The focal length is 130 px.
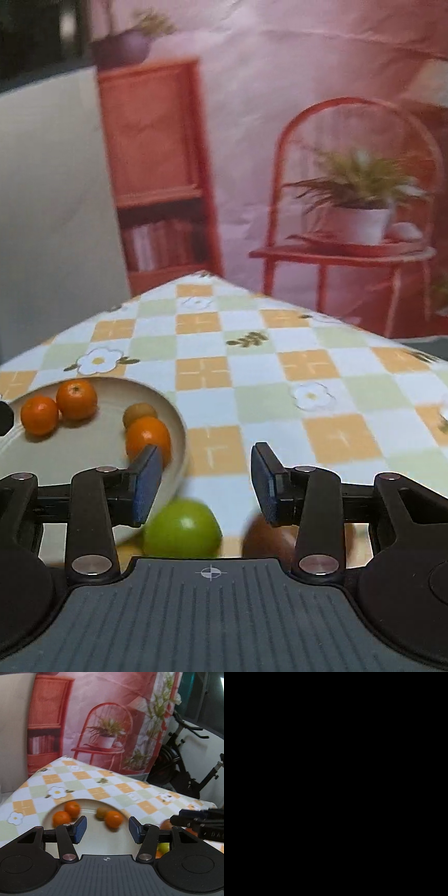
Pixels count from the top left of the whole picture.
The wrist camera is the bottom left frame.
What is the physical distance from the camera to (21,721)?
67.9 centimetres

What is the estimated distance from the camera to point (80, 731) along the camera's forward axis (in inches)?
28.90

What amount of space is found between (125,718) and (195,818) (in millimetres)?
888

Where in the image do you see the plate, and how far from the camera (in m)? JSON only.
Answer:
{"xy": [92, 839], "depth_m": 0.241}

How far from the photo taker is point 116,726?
86.3cm

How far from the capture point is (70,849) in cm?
6.5

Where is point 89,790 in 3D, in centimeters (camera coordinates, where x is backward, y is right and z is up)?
(-39.1, -6.8, -2.0)

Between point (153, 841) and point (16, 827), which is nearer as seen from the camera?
point (153, 841)

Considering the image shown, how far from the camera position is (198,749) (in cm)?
128.1

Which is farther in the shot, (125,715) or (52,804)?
(125,715)

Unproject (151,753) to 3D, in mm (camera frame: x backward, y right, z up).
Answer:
(-1283, 407, 319)

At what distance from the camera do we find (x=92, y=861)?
0.184 feet

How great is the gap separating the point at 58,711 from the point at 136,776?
1.002 metres

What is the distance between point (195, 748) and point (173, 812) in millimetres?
1336

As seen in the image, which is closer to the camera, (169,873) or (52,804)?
(169,873)

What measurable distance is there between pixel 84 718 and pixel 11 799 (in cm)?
62.5

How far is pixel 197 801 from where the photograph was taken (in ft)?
1.790

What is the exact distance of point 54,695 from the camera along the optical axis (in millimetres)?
503

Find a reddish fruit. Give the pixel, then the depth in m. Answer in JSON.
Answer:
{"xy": [166, 825], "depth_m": 0.266}
